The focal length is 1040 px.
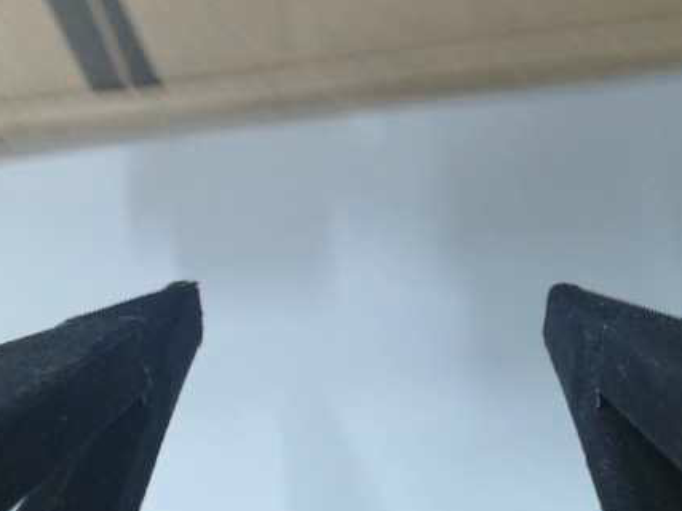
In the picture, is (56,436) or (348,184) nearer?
(56,436)

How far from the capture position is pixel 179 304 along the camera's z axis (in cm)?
14.6

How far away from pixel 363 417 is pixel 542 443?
4.7cm

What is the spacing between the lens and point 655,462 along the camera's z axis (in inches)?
4.94

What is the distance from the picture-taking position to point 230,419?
0.27m

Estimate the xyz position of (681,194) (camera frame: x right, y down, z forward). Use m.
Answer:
(0.083, -0.015, 0.252)

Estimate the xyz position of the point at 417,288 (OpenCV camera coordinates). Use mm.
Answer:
(19, 8, 261)

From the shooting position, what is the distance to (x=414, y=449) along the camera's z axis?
0.886 ft

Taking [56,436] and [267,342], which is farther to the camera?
[267,342]

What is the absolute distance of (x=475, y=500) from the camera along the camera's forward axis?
0.892 feet

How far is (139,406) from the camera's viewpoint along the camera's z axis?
0.440 ft

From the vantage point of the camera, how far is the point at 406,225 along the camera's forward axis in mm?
256

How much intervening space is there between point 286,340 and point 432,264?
42 mm

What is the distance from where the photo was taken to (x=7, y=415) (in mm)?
96

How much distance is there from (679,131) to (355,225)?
0.267 feet

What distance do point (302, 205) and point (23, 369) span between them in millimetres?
149

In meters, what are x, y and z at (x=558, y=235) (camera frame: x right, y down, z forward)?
(0.054, -0.005, 0.256)

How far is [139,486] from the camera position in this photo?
0.13 meters

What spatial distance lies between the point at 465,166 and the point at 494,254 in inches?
0.94

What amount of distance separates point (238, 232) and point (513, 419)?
0.09 meters

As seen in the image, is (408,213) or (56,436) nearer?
(56,436)
